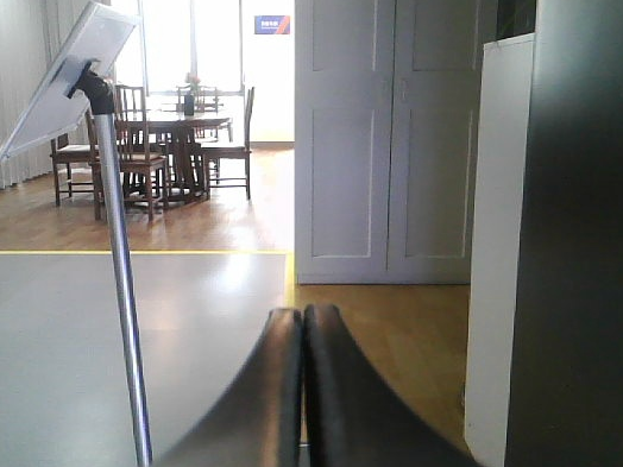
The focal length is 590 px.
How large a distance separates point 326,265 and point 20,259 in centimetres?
194.1

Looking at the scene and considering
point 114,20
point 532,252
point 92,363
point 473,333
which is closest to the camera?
point 114,20

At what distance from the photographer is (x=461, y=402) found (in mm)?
1966

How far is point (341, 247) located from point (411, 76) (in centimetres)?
91.9

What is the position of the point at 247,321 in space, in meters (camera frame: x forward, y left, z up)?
(2.631, 0.284, -0.390)

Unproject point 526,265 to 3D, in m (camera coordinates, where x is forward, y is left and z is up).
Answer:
(1.135, -0.406, -0.060)

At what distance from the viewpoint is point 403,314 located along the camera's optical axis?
267.9cm

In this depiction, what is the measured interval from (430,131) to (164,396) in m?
1.727

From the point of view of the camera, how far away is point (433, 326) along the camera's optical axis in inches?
100.63

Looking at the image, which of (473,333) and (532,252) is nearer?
(532,252)

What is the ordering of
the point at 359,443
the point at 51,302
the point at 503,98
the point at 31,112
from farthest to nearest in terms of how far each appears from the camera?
the point at 51,302 → the point at 503,98 → the point at 31,112 → the point at 359,443

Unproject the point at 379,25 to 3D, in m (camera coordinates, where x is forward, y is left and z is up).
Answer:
(2.737, -0.322, 0.984)

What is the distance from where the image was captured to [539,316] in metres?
1.087

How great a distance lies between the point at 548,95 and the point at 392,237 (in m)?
2.043

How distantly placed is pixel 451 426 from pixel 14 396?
1452 mm

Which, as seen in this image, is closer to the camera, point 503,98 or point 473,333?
point 503,98

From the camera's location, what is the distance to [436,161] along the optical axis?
2913mm

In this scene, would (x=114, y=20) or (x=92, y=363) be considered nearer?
(x=114, y=20)

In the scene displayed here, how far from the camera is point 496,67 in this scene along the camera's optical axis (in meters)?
1.500

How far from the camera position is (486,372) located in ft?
5.189

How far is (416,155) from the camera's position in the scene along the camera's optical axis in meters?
2.903

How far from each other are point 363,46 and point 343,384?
2833 millimetres

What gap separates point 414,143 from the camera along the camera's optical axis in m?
2.884
